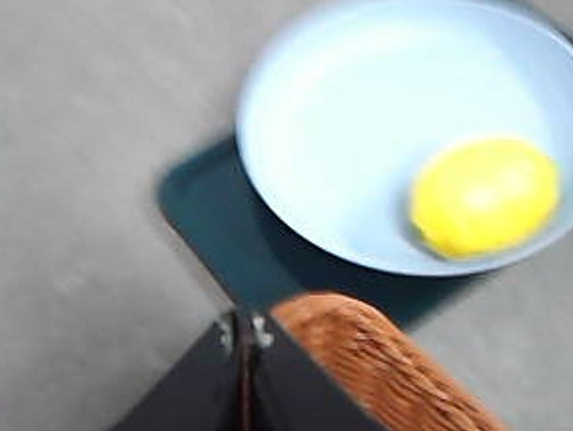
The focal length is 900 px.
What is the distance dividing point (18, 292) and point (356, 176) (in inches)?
8.02

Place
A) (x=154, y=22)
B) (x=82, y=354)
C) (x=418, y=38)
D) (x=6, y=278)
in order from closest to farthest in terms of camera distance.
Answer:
(x=82, y=354) < (x=6, y=278) < (x=418, y=38) < (x=154, y=22)

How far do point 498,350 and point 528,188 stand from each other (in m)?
0.082

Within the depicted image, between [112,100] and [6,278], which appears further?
[112,100]

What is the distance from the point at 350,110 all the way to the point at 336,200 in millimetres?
69

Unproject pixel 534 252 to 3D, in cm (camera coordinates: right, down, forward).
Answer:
(13.2, 1.9, 49.5)

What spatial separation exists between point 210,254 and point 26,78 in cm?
20.2

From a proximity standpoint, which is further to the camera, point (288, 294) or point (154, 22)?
point (154, 22)

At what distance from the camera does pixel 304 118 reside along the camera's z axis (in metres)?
0.556

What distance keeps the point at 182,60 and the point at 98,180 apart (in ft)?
0.359

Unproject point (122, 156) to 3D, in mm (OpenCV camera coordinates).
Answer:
(-102, -37, 561)

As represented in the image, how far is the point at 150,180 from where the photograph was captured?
1.796ft

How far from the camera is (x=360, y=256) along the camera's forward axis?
1.593 feet

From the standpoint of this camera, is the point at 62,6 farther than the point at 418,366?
Yes

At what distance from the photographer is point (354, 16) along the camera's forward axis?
58.6 centimetres

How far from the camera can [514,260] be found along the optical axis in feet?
1.513

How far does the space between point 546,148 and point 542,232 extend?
7.6 centimetres

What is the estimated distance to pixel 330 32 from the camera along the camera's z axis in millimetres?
581

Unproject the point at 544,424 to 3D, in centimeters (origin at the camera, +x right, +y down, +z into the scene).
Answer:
(12.0, 9.7, 44.0)

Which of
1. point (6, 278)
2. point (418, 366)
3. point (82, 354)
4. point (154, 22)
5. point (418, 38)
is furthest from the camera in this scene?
point (154, 22)

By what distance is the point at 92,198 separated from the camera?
543mm

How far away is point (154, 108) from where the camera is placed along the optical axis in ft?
1.908

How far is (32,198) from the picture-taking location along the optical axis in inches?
21.53
